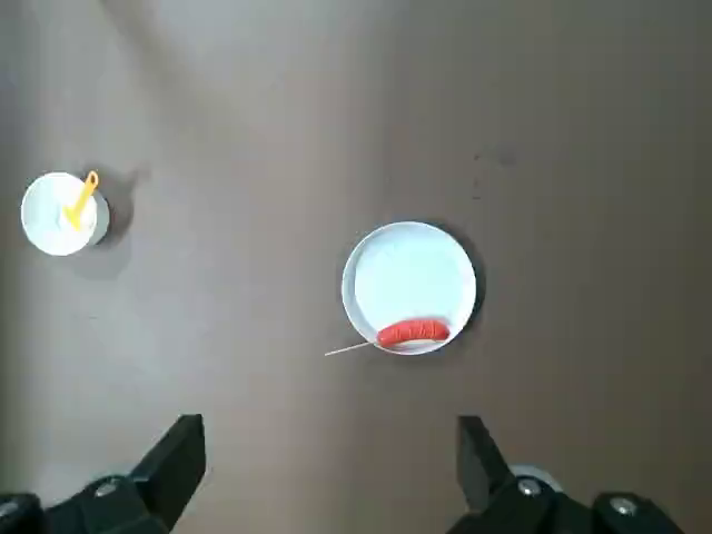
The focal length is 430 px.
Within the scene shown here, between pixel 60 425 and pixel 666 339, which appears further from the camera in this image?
pixel 60 425

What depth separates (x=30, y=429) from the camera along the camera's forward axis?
2.242 feet

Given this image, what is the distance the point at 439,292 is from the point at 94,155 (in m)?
0.560

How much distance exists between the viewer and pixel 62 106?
25.83 inches

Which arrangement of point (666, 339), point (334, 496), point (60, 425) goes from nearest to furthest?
point (666, 339) < point (334, 496) < point (60, 425)

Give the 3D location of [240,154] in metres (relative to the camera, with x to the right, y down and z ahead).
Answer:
(-0.171, -0.168, 0.629)

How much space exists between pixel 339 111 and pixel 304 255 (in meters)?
0.211

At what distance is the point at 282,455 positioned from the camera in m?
0.642

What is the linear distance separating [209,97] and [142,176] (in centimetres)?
15.6

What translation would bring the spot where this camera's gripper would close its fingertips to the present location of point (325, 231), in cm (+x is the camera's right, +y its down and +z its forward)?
(-3.8, -10.8, 46.5)

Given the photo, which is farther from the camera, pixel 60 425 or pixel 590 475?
pixel 60 425

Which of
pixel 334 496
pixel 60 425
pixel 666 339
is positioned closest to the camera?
pixel 666 339

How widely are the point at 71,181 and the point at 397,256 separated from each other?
484 millimetres

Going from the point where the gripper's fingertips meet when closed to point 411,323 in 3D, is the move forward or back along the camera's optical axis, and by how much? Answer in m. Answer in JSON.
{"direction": "forward", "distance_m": 0.438}

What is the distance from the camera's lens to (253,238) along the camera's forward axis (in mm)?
633

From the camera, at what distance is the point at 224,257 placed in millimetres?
638

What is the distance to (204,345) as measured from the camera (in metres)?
0.648

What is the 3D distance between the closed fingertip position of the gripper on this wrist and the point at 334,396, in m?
0.493

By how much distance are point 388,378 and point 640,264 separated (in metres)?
0.378

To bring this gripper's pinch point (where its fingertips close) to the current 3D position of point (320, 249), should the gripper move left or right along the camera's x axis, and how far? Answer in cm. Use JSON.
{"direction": "left", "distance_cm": 4.4}

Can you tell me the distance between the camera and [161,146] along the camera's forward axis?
0.641 metres

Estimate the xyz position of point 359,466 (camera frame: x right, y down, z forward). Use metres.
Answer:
(0.003, 0.291, 0.630)

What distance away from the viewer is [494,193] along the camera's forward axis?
0.594 metres

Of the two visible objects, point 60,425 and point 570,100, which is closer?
point 570,100

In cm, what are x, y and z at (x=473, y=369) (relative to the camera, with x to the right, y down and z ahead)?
(16.3, 14.3, 60.7)

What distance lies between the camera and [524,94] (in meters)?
0.584

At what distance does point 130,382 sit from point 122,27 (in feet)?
1.768
